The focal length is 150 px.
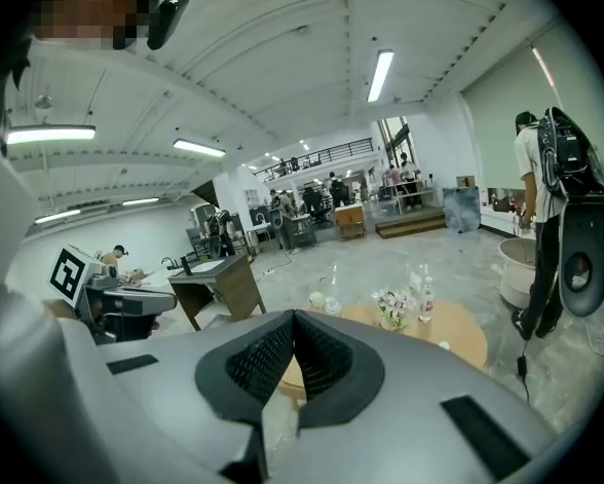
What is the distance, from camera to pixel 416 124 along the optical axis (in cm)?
294.5

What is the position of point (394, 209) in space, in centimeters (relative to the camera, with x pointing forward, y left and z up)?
(411.1, -271.9, 94.0)

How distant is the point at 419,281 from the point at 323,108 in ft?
10.96

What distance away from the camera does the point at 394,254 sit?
2.27m

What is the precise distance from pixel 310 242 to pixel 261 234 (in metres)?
1.53

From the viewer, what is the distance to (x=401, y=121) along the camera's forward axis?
158.60 inches

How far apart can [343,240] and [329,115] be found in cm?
284.7

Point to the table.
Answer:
(456, 331)

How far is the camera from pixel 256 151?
3.61 meters

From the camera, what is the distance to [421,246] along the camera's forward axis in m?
2.23

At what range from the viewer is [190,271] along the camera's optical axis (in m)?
1.24

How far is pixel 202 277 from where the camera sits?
1153mm

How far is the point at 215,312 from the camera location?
5.005 ft

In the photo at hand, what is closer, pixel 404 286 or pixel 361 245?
pixel 404 286

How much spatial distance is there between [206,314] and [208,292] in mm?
420

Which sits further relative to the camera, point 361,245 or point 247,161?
point 247,161

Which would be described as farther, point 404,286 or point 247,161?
point 247,161

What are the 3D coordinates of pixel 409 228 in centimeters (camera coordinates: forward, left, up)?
(286.2, -222.5, 26.0)
